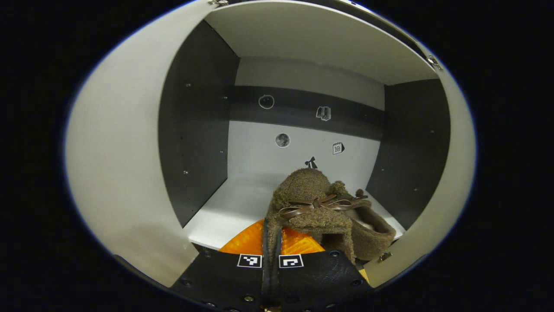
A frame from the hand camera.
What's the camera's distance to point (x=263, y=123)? 13.9 inches
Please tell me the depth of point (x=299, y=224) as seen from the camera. 4.1 inches
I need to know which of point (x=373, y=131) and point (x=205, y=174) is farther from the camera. point (x=373, y=131)
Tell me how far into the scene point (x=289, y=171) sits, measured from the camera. 15.7 inches
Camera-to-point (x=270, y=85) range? 12.1 inches
